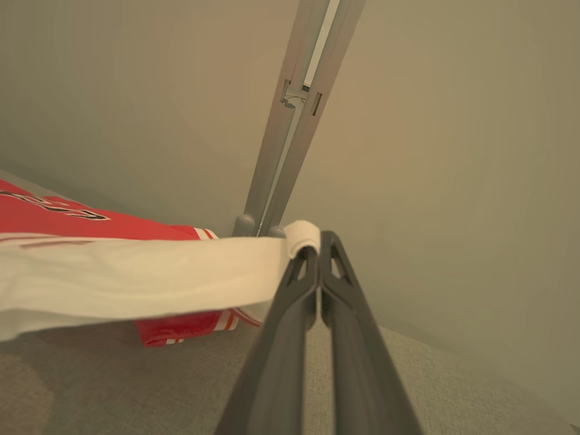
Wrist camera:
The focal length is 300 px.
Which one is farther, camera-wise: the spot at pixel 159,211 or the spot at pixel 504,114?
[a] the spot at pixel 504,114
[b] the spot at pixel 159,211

b

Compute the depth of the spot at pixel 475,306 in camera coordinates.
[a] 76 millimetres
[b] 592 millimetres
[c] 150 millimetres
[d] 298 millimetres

b

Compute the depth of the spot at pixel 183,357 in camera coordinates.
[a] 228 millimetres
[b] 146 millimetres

a

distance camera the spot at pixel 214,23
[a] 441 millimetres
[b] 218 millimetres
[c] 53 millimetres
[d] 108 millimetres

a

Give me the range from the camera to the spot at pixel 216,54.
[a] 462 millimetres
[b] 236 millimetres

a

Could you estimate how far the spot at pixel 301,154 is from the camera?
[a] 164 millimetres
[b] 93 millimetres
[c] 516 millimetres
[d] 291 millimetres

c

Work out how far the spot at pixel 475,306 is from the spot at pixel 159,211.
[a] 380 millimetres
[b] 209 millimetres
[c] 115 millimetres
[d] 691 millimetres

d

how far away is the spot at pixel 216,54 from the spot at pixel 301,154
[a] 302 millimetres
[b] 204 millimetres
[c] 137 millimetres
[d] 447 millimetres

b

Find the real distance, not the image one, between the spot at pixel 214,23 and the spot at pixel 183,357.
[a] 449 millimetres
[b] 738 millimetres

a

